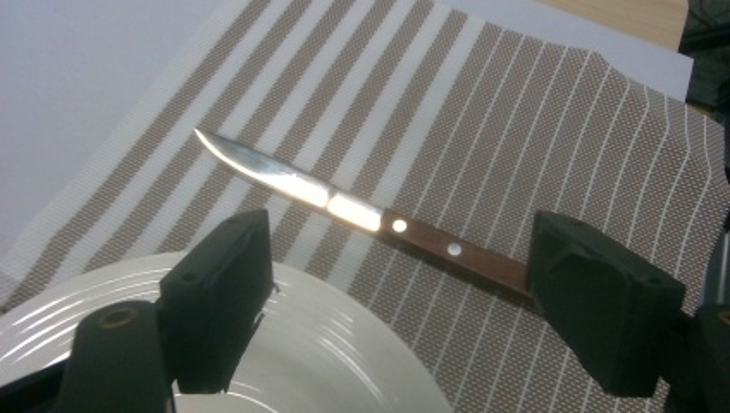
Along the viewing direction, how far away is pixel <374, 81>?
0.221 metres
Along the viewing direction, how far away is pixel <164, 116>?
0.209 metres
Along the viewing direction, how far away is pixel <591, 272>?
0.073 metres
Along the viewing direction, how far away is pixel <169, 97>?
0.213 metres
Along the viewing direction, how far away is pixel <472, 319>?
0.178 metres
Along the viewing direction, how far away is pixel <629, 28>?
0.266 metres
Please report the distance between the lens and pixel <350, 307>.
0.143 metres
